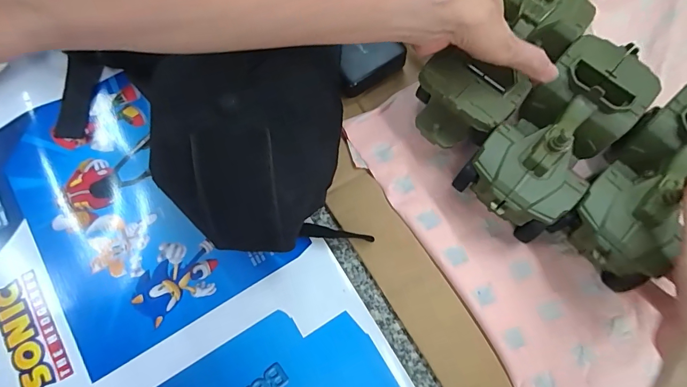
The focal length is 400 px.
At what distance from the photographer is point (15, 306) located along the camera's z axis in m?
0.331

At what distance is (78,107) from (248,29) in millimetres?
268

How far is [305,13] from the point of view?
0.219 meters

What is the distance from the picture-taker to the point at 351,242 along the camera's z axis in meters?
0.356

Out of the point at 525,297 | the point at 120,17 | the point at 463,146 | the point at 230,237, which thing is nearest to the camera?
the point at 120,17

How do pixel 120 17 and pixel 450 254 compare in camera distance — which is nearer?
pixel 120 17

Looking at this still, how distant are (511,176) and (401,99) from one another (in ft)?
0.463

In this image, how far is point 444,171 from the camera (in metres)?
0.370

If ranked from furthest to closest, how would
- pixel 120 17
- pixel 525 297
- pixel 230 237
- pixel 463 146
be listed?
pixel 463 146
pixel 525 297
pixel 230 237
pixel 120 17

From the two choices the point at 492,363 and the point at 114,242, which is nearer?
the point at 492,363

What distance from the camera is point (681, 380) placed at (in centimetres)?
21.5

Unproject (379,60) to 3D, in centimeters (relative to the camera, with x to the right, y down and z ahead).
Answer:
(3.4, -12.5, 37.7)

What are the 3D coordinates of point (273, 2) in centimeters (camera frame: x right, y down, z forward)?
(-3.6, -9.9, 20.7)

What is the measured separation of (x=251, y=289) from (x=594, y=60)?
349 millimetres

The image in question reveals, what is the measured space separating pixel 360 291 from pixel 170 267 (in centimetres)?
16.6

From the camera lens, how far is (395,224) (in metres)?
0.356

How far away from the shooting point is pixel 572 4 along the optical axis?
34.5 centimetres

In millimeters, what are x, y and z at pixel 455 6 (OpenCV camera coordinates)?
(70, -116, 248)

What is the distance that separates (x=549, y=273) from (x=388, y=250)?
13.7 centimetres

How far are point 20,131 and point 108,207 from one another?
11.9cm

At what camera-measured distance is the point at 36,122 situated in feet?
1.247

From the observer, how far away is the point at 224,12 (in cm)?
20.0

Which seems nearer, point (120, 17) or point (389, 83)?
point (120, 17)
